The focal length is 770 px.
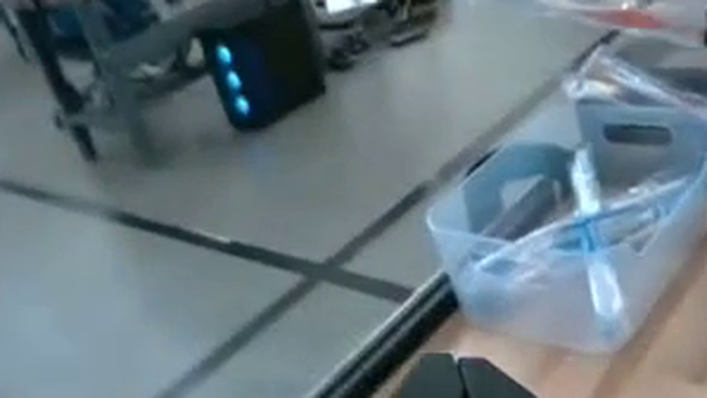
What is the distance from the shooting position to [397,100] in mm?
3636

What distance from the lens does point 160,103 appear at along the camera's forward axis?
14.242 feet

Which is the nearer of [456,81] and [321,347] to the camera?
[321,347]

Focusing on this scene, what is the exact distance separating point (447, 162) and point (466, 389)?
284.2cm

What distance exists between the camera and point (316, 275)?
241.5cm

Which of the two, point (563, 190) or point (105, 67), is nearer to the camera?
point (563, 190)

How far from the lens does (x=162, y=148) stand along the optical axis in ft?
12.81

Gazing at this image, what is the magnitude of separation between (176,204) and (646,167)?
2.84 m

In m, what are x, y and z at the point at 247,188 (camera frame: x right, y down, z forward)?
(-0.431, -0.037, 3.214)

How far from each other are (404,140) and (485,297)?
272.3 centimetres

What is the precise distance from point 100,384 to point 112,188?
5.218ft

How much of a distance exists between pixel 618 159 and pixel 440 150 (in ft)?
7.95

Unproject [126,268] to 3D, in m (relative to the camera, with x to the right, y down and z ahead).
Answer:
(-0.823, 0.260, 2.827)

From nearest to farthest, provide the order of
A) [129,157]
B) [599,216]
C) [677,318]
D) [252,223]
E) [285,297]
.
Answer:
1. [677,318]
2. [599,216]
3. [285,297]
4. [252,223]
5. [129,157]

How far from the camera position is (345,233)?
103.02 inches

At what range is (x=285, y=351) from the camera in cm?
208.3

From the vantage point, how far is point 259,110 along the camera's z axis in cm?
376.5

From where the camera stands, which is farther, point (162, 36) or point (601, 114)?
point (162, 36)

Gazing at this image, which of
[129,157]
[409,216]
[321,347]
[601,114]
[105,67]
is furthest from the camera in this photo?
[129,157]

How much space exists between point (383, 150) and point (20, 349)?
1.54 meters

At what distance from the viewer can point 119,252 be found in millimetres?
2967

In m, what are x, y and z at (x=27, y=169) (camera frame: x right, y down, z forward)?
(-1.730, -0.148, 4.187)

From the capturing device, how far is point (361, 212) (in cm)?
273.3
